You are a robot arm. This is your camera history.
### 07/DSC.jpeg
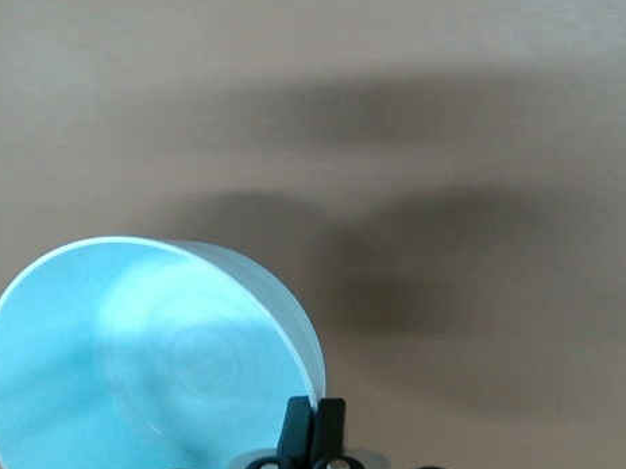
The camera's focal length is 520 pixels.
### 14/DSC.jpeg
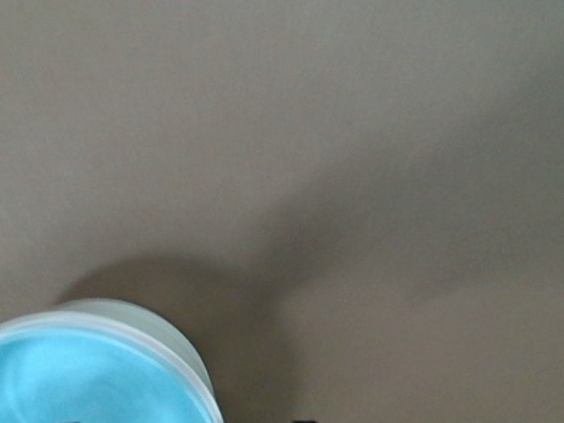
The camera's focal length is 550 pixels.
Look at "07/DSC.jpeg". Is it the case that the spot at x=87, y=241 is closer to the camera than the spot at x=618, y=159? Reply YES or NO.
YES.
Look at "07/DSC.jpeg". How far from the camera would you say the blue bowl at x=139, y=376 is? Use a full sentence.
The distance from the camera to the blue bowl at x=139, y=376 is 20.9 cm.
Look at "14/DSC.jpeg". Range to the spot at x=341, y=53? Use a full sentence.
The distance between the lens and the spot at x=341, y=53 is 21.9 cm.
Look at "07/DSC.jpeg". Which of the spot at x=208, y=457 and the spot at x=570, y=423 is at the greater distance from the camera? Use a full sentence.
Looking at the spot at x=208, y=457 and the spot at x=570, y=423, the one further back is the spot at x=570, y=423.
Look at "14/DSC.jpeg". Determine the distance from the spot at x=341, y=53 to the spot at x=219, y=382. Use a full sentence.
The spot at x=341, y=53 and the spot at x=219, y=382 sit about 14.8 cm from each other.
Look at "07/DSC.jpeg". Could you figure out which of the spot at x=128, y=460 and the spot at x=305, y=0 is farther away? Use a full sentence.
Checking the spot at x=128, y=460 against the spot at x=305, y=0, the farther from the camera turns out to be the spot at x=305, y=0.
